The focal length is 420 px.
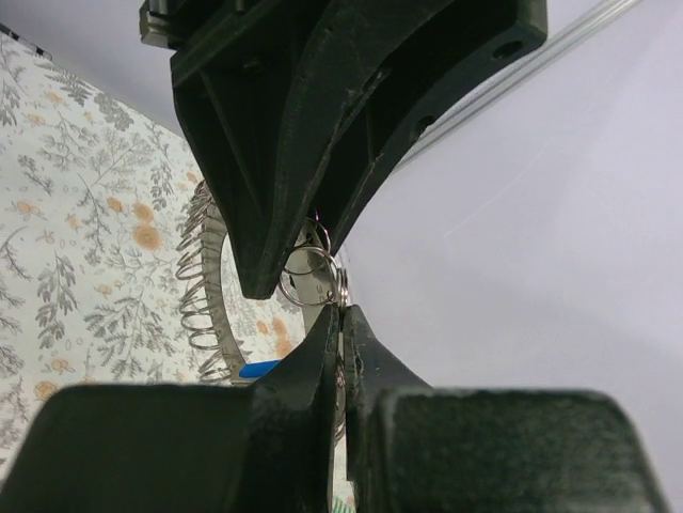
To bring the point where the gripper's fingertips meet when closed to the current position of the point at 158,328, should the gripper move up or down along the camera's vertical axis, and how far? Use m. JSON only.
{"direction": "down", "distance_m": 0.061}

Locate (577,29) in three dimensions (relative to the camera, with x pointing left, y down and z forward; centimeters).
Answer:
(-44.8, -44.6, 79.5)

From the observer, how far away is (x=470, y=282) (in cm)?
79.1

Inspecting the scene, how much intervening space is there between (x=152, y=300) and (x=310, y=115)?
18.34 inches

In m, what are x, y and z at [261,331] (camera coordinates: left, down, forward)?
(0.126, 0.107, 0.634)

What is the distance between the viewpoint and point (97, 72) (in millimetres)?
643

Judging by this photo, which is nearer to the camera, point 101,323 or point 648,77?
point 101,323

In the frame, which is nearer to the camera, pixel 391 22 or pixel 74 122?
pixel 391 22

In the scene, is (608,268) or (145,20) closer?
(145,20)

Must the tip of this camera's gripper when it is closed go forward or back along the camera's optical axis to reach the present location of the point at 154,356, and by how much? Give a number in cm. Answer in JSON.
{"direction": "forward", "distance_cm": 31.9}

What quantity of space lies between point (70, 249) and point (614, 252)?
0.758 m

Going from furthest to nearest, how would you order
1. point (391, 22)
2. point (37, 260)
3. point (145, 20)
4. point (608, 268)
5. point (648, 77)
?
point (648, 77), point (608, 268), point (37, 260), point (145, 20), point (391, 22)

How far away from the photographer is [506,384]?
69.8cm

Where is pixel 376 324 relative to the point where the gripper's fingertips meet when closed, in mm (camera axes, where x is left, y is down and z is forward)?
(-67, 116, 745)

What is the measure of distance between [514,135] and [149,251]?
2.294 ft

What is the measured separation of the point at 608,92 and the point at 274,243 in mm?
835

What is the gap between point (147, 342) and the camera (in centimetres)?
47.1

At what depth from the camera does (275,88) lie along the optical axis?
125 millimetres

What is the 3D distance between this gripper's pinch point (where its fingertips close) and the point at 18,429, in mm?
348

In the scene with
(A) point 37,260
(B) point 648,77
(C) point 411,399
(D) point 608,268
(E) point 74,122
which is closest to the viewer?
(C) point 411,399

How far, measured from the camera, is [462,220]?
0.840 m

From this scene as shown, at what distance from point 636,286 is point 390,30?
697 mm

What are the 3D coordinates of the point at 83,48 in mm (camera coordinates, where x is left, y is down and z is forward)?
(393, -319, 620)

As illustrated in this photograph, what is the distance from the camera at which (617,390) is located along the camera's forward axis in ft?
1.978

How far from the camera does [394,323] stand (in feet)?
2.843

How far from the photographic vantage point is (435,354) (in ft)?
2.594

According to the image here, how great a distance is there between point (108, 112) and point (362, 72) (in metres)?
0.641
